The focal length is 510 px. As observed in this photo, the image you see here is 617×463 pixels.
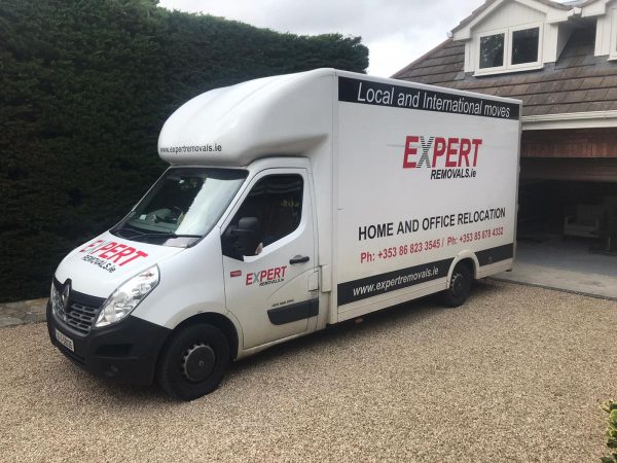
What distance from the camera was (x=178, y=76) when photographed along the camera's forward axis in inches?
312

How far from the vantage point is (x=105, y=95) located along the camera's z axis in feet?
23.8

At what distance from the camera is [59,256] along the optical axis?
23.9ft

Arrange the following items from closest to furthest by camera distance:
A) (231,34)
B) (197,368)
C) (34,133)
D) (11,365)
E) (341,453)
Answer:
(341,453) → (197,368) → (11,365) → (34,133) → (231,34)

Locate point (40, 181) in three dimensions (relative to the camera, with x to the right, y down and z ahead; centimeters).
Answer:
(-370, -69, 697)

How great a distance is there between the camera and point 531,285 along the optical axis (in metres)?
8.56

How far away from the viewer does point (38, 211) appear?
7012 mm

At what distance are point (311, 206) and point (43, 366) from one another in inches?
126

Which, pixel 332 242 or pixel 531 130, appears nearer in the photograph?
pixel 332 242

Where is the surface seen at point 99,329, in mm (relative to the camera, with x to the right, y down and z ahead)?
(-1694, 795, 4090)

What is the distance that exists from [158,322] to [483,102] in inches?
214

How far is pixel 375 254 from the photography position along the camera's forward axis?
5836 millimetres

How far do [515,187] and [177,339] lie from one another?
5.95 metres

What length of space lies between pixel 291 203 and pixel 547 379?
3027 mm

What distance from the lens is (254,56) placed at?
28.5 feet

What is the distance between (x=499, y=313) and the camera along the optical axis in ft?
23.0

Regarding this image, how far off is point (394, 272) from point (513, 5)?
797cm

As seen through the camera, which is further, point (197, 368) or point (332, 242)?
point (332, 242)

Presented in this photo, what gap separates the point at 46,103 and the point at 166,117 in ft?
5.48

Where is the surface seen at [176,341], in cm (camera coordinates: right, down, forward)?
(-113, 93, 431)

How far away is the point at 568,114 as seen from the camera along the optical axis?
8.85 meters

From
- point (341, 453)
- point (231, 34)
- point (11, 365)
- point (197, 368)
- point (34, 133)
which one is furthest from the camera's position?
point (231, 34)

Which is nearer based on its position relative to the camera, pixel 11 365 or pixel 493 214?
pixel 11 365
